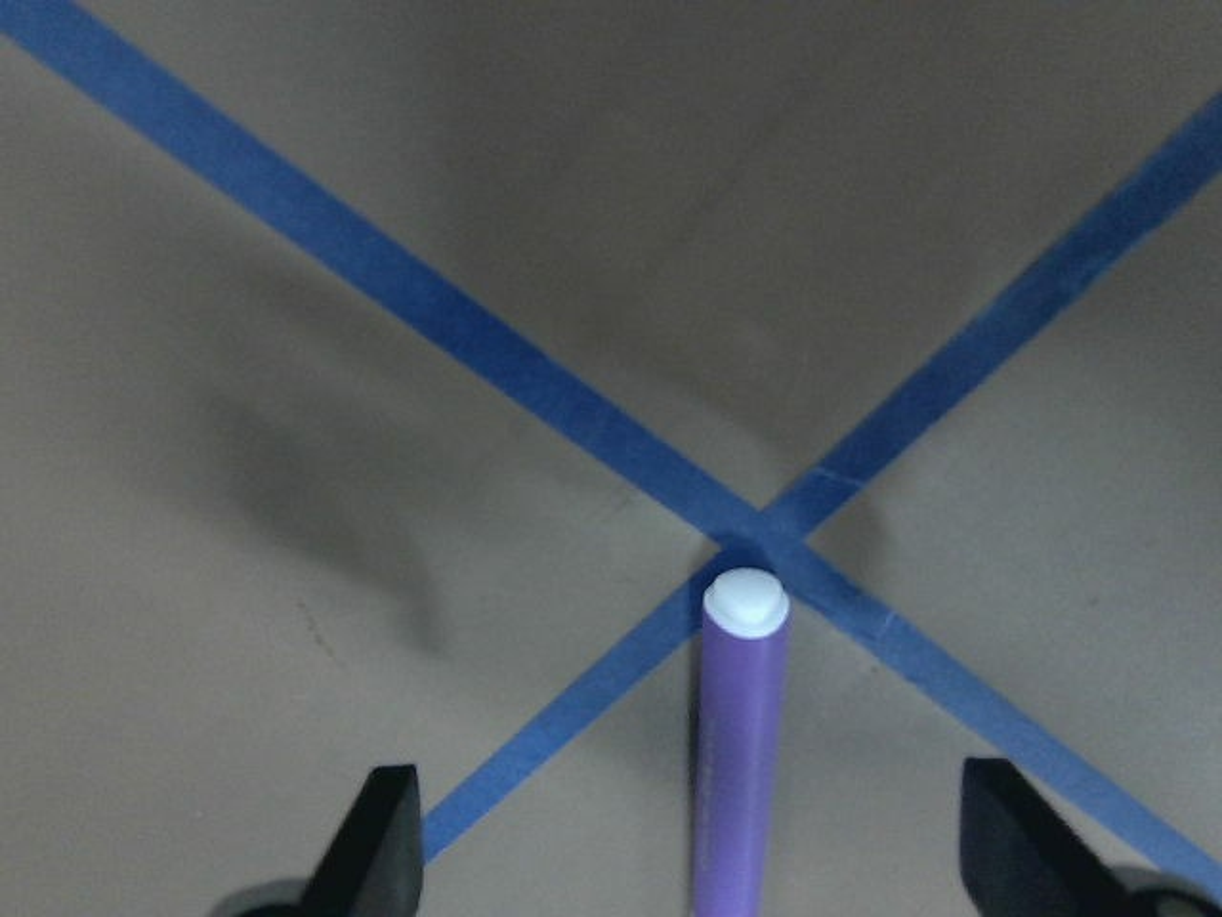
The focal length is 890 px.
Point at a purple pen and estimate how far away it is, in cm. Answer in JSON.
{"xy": [745, 640], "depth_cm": 15.5}
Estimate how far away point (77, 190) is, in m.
0.130
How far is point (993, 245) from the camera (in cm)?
13.5
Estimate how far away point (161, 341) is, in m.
0.142
